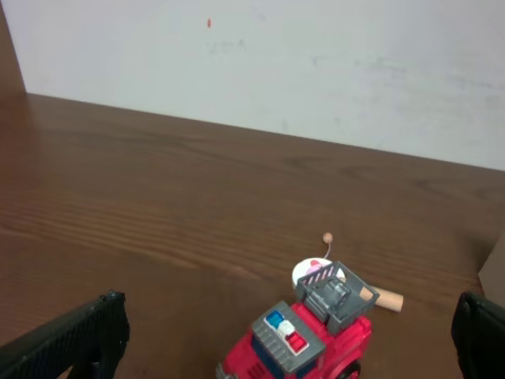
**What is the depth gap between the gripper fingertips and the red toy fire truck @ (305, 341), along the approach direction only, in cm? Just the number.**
6.7

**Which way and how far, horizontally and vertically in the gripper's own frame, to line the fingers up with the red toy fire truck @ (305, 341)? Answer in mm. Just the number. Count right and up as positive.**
(12, -92)

